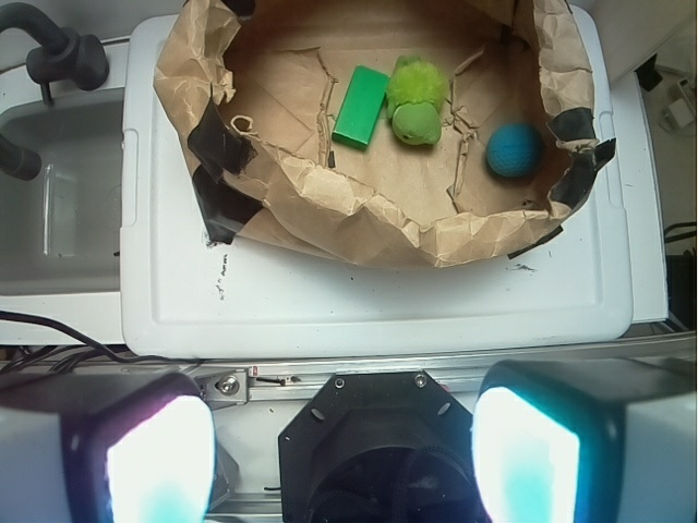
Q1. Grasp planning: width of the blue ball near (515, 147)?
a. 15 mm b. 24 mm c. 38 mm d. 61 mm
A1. c.

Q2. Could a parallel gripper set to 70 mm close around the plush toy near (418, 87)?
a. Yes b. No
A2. a.

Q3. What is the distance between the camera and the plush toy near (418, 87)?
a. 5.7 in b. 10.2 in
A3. b.

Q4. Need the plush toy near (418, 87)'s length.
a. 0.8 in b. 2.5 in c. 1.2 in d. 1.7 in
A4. b.

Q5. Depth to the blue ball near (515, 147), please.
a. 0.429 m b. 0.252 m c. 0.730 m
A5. b.

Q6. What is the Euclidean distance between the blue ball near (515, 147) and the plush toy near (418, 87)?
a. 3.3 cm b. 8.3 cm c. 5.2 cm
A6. b.

